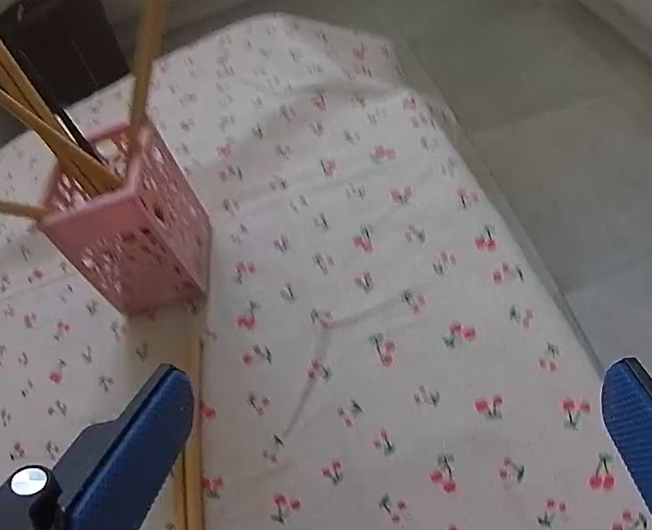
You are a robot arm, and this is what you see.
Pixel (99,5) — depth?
I'd estimate 93.5 cm.
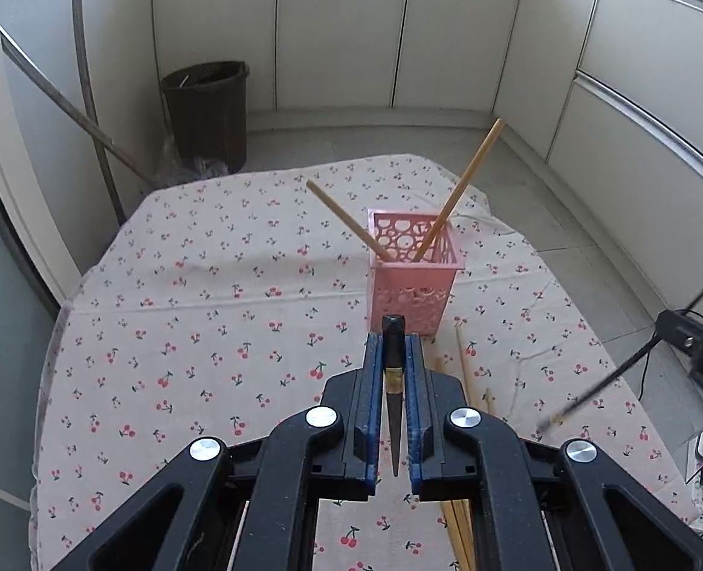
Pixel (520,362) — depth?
I'd estimate 35.2 cm.
